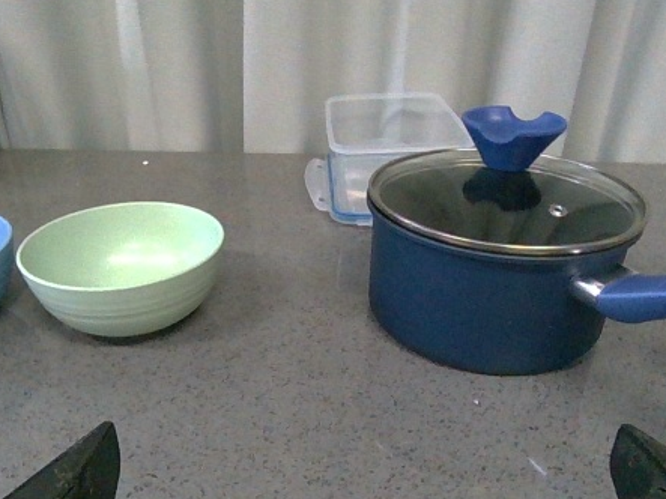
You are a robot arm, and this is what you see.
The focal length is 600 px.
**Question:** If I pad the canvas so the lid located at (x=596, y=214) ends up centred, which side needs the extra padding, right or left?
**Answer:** right

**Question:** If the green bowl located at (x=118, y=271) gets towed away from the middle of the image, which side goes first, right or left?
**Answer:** left

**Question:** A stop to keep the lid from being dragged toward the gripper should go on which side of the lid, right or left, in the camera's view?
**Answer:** left

